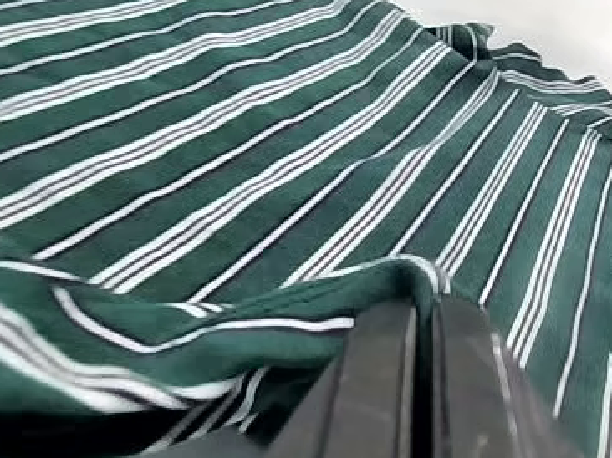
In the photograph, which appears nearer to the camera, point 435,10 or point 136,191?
point 136,191

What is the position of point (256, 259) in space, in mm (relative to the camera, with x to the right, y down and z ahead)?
(-15, 10, 164)

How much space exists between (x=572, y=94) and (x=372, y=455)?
35.3 cm

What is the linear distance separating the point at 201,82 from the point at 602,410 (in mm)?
198

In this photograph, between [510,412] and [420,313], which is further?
[420,313]

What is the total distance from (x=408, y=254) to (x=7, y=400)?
13.2cm

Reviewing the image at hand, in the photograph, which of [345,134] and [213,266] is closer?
[213,266]

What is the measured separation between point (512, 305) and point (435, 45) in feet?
0.67

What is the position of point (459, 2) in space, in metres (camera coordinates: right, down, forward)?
(0.120, -0.179, 0.393)

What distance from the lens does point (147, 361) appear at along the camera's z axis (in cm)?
8.6

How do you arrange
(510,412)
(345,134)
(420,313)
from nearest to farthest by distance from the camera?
1. (510,412)
2. (420,313)
3. (345,134)

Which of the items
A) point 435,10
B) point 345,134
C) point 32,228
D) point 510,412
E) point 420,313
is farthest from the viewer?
point 435,10

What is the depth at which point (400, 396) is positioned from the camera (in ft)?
0.19

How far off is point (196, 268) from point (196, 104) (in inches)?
3.26

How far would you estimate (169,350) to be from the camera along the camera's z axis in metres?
0.09

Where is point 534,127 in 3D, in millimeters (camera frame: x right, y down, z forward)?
(135, -61, 285)

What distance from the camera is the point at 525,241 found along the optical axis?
0.20 metres

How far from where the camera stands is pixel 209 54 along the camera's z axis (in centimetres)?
24.4

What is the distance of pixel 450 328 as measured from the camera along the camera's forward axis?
2.63 inches

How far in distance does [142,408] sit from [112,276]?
0.08 metres

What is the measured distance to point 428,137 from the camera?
0.805 feet

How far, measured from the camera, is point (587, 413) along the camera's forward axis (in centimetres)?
14.9

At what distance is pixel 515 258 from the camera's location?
0.636ft
